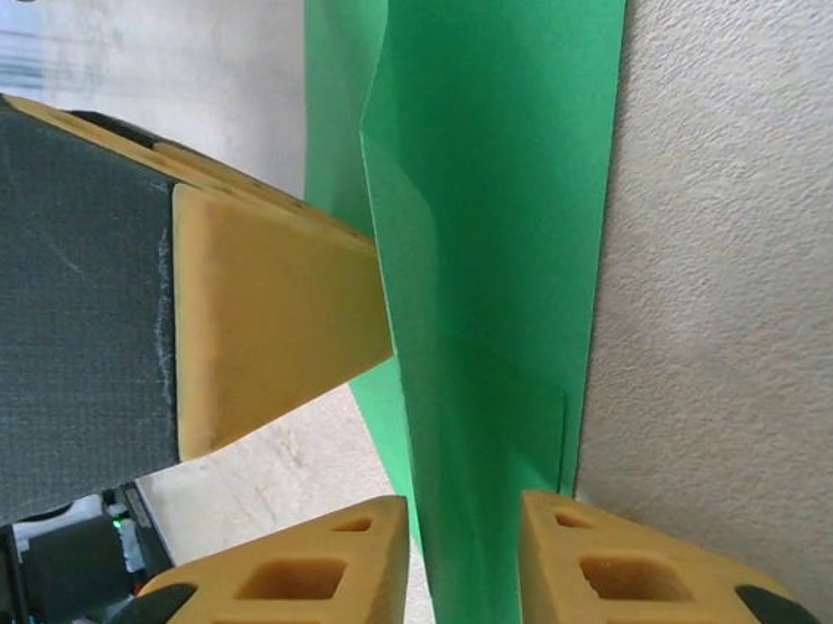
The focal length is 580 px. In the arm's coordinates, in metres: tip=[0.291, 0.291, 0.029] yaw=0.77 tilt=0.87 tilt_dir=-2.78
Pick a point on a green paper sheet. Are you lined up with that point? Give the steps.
Green paper sheet: pixel (462, 78)
Spot straight below the gripper: (531, 488)
Error right in the image: about -0.017 m
Error up in the image: about 0.073 m
Image right, in the arm's axes = (cos(yaw), sin(yaw)) = (cos(0.77), sin(0.77)) = (0.718, 0.696)
Image up, in the arm's axes = (-sin(yaw), cos(yaw)) = (-0.696, 0.718)
Move = error right * image right + error up * image up = -0.017 * (0.718, 0.696) + 0.073 * (-0.696, 0.718) = (-0.063, 0.041) m
New position = tip + move = (0.291, 0.291) + (-0.063, 0.041) = (0.228, 0.332) m
Length of the move = sqrt((-0.063)^2 + 0.041^2) = 0.075 m
Lined up (within 0.02 m)? 0.075 >= 0.02, so no
